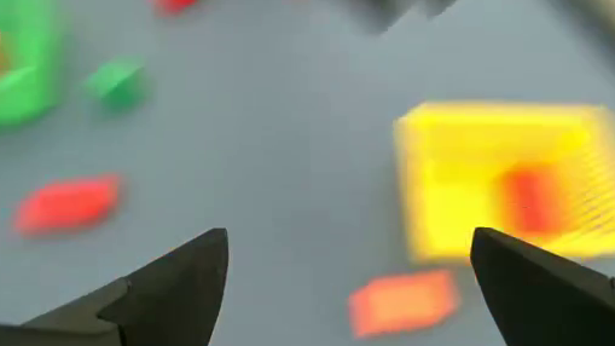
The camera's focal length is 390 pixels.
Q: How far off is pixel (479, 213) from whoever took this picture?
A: 30.9 cm or so.
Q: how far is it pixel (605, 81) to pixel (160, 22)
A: It's about 46.7 cm.
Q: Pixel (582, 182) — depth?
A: The camera is 28.6 cm from pixel (582, 182).
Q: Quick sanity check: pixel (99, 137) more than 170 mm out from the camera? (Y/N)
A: Y.
